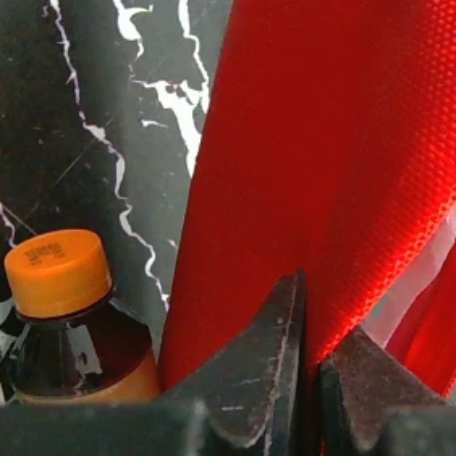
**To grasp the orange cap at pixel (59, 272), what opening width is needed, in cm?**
2.7 centimetres

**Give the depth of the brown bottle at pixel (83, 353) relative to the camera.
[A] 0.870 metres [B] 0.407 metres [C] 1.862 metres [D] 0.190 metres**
D

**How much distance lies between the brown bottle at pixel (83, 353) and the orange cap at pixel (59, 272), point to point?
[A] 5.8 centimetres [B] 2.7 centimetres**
B

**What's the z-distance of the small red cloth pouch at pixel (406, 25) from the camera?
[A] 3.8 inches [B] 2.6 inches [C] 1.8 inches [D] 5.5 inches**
A

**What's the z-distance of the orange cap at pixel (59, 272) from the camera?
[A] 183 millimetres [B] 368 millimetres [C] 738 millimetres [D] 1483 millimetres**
A

